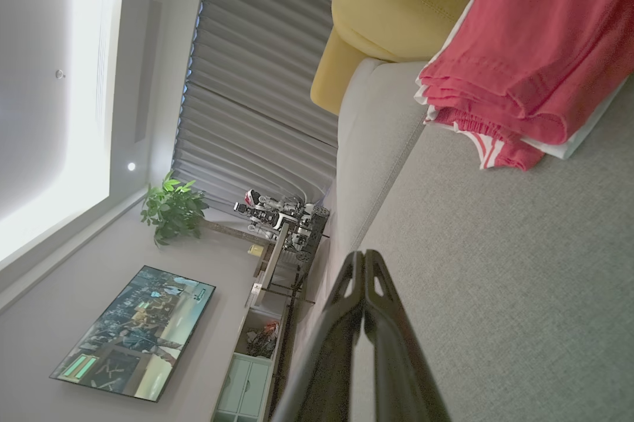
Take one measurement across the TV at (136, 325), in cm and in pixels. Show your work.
Real size ≈ 100.9 cm
Edge pixels: (103, 389), (165, 271)
Apparent size = √((165 − 103)² + (389 − 271)²) = 133 px
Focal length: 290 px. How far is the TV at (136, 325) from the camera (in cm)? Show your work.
Distance = focal length × real size ÷ apparent size = 290 × 100.9 ÷ 133 = 220.0 cm
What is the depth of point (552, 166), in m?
0.193
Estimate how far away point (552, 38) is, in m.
0.165
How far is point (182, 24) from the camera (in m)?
2.691
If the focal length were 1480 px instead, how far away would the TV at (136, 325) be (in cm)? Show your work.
Distance = focal length × real size ÷ apparent size = 1480 × 100.9 ÷ 133 = 1122.8 cm
